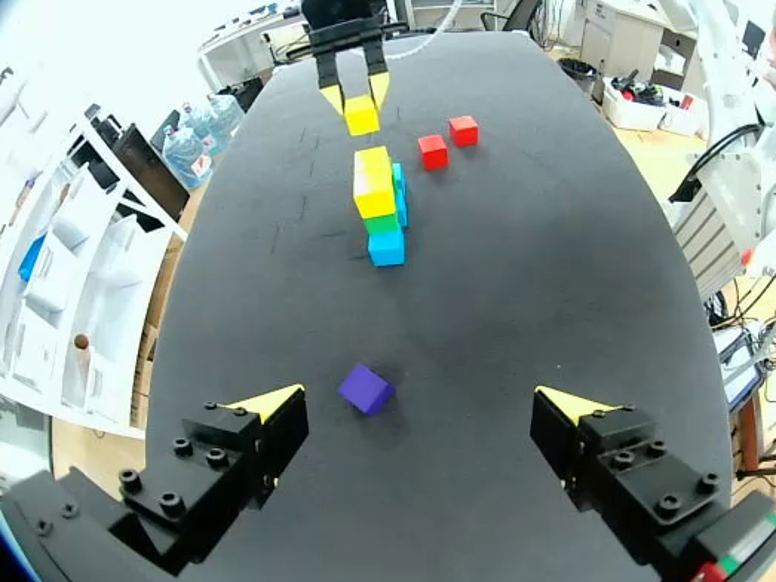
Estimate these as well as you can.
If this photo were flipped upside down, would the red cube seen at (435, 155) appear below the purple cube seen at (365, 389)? yes
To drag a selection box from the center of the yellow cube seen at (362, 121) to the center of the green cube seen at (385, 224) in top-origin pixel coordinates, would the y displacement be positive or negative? positive
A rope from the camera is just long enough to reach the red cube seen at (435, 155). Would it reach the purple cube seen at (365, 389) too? yes
